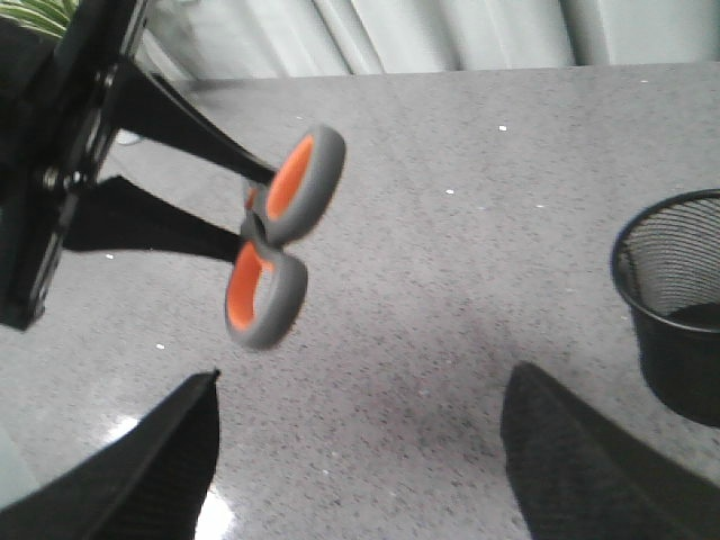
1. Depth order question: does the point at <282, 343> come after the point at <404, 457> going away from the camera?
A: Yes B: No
A
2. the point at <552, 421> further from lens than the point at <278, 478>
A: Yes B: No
B
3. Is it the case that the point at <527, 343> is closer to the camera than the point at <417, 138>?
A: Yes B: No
A
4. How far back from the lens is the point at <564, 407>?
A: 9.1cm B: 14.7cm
A
